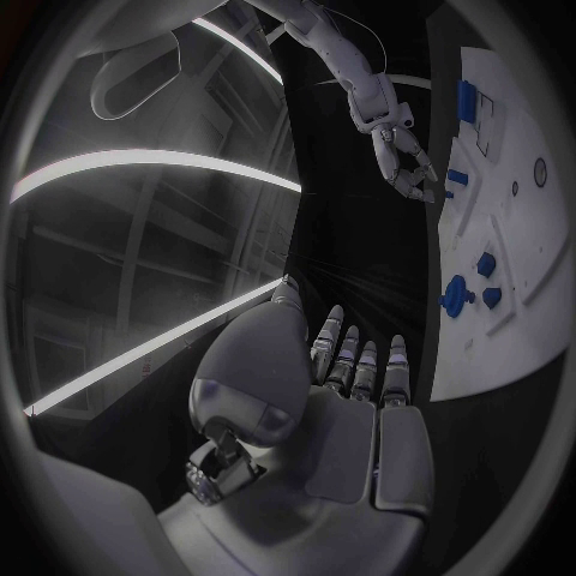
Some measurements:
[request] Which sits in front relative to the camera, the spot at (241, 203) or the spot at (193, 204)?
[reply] the spot at (193, 204)
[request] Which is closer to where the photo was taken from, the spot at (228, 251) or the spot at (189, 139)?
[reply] the spot at (189, 139)
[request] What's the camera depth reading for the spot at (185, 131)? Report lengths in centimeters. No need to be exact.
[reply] about 141 cm
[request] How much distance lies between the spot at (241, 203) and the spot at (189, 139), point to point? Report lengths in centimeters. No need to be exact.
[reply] about 108 cm
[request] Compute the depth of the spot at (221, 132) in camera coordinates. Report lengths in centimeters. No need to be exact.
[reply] about 180 cm
